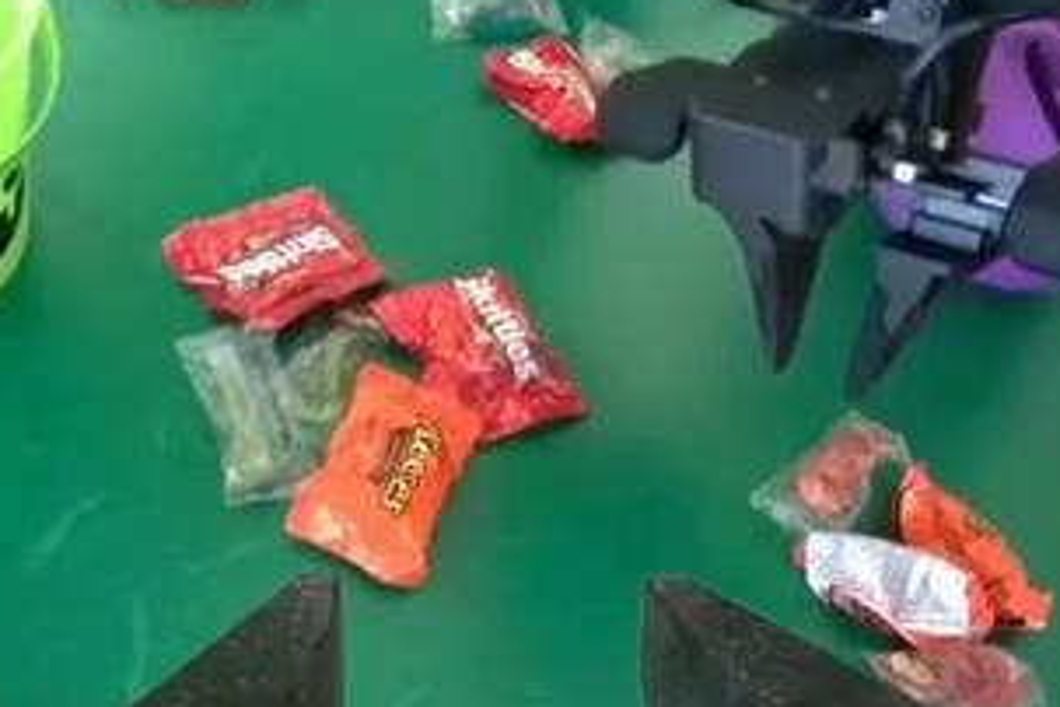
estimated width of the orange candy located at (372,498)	4.9 centimeters.
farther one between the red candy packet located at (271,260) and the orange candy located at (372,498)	The red candy packet.
